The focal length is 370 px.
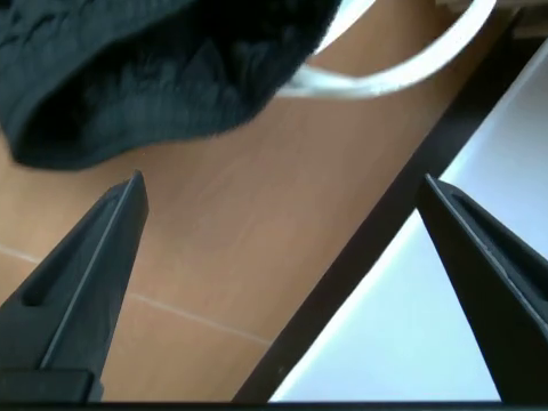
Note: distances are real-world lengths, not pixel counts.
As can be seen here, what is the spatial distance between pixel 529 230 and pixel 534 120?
0.188 metres

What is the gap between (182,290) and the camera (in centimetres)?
66.8

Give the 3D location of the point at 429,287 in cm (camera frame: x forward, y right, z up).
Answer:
(60.1, 24.8, -13.1)

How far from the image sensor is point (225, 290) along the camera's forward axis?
27.44 inches

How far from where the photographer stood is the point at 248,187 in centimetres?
63.8

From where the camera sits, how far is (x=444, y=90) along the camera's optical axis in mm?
704

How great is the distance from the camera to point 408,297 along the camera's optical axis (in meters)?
0.618

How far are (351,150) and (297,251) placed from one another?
215 mm

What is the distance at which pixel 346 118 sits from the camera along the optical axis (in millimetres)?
654

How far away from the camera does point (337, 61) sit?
61.6 centimetres

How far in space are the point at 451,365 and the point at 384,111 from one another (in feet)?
1.400

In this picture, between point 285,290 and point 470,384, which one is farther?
point 285,290

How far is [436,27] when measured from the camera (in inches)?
25.52

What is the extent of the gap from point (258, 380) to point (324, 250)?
303mm

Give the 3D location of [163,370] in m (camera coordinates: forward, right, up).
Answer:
(0.719, -0.220, -0.329)

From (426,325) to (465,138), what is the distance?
334mm

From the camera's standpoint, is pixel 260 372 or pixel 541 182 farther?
pixel 260 372

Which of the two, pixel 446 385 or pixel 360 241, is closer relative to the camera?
pixel 446 385

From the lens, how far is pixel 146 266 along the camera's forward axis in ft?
2.068

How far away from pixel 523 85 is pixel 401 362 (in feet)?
1.650

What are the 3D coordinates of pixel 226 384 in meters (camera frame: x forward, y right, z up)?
(0.782, -0.103, -0.384)
